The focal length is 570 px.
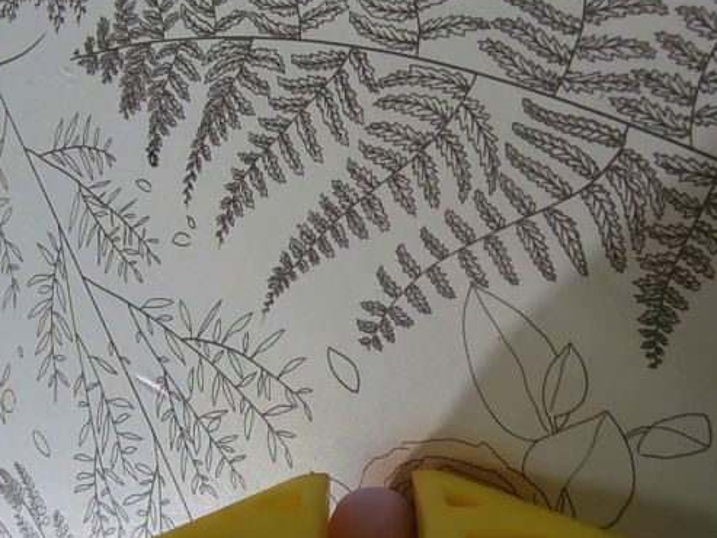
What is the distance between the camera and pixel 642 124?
0.267 feet

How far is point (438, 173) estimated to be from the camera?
95mm

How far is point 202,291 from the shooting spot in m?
0.118

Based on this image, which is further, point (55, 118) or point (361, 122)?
point (55, 118)

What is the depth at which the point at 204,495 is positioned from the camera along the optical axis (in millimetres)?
117

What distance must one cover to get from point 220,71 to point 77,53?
0.152 feet

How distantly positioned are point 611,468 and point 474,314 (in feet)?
0.099

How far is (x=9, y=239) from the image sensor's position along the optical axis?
15.0 cm

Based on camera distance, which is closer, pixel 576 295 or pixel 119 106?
pixel 576 295

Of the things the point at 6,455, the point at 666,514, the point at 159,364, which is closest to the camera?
the point at 666,514

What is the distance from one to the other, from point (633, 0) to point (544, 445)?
0.220 ft

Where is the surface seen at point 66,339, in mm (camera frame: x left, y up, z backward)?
(71, -17, -138)

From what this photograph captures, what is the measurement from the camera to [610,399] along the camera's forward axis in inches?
3.23

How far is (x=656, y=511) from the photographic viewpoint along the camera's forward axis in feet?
0.258

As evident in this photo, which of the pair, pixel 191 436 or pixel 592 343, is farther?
pixel 191 436

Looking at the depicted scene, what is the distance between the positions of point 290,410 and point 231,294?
1.03 inches

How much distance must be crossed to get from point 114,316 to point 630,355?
10.8 centimetres

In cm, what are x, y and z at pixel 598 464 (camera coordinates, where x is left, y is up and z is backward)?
(-3.6, -2.9, -8.2)

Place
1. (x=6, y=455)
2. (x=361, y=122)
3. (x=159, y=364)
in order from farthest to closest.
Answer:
(x=6, y=455) → (x=159, y=364) → (x=361, y=122)

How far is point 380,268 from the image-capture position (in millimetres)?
100

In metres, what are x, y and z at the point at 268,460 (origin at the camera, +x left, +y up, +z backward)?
(0.018, -0.037, -0.110)

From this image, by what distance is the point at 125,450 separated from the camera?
128 millimetres

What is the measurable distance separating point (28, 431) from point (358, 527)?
104mm
